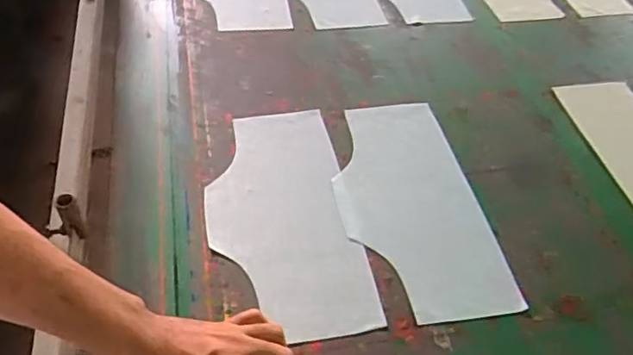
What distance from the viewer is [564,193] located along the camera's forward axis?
0.68 meters

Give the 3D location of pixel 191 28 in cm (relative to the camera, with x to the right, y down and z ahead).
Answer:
(-19.8, -23.6, 87.3)

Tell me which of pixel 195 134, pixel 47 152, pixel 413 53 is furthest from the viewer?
pixel 47 152

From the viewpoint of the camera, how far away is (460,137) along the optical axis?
741mm

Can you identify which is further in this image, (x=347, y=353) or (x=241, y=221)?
(x=241, y=221)

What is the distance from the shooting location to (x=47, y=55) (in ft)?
6.89

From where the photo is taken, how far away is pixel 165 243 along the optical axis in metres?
0.61

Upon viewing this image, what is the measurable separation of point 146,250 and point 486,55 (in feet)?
1.90

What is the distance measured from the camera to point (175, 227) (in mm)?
620

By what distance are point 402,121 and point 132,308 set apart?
43.9cm

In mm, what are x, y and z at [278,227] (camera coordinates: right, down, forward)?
(-42, 56, 619)

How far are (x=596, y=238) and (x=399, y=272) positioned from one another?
24.1cm

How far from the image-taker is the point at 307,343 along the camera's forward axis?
53.7 cm

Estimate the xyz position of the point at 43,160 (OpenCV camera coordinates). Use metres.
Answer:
(-0.916, -0.056, 1.857)

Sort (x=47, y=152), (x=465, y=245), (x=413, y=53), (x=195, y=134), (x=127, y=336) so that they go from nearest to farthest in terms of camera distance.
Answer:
(x=127, y=336) < (x=465, y=245) < (x=195, y=134) < (x=413, y=53) < (x=47, y=152)

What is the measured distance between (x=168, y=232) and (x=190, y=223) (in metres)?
0.03

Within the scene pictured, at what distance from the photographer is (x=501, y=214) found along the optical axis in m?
0.67

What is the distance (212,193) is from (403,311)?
25.9cm

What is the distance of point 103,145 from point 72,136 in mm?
41

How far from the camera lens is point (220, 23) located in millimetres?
873

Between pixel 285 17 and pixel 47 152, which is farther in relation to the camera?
pixel 47 152

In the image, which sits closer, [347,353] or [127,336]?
[127,336]

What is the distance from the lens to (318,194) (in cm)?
65.9
